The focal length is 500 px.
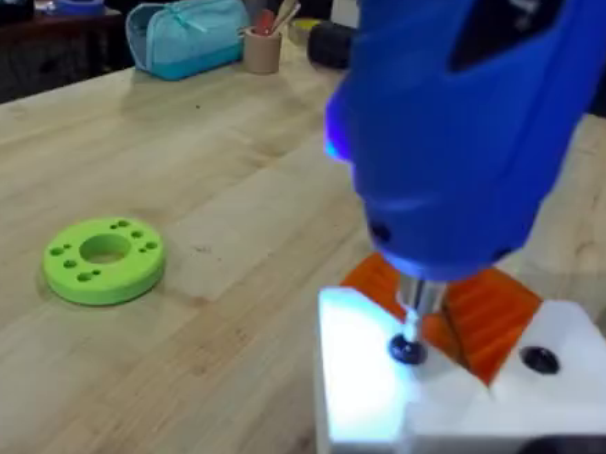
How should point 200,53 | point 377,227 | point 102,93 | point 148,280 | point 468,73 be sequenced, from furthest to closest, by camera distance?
point 200,53, point 102,93, point 148,280, point 377,227, point 468,73

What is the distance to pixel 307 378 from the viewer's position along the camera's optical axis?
0.34 metres

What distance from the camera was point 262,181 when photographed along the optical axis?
53.8cm

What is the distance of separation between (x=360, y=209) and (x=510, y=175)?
436 millimetres

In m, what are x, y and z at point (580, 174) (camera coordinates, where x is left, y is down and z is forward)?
(-0.357, -0.068, 0.650)

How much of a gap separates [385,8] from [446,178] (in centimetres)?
2.9

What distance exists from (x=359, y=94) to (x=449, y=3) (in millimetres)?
20

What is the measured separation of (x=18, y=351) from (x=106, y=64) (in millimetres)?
1322

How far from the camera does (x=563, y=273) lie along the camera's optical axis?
1.545 feet

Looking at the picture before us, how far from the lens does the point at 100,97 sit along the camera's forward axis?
2.154ft

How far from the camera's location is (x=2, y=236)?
1.356ft

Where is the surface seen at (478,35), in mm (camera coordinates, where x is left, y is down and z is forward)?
(-25, -27, 71)

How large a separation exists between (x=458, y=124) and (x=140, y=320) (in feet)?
1.07

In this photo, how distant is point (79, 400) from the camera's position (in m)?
0.30

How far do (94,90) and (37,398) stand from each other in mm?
482

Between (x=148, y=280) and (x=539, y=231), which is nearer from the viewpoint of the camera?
(x=148, y=280)

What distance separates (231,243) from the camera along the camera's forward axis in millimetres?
445

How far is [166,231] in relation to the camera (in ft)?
1.46

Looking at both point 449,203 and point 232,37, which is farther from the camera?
point 232,37

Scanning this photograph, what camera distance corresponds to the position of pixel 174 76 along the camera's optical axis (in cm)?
72.9

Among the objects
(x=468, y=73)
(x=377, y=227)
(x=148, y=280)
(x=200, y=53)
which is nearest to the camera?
(x=468, y=73)

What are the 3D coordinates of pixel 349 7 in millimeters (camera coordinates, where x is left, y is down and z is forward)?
(-80, -376, 861)

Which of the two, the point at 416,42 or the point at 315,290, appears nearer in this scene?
the point at 416,42
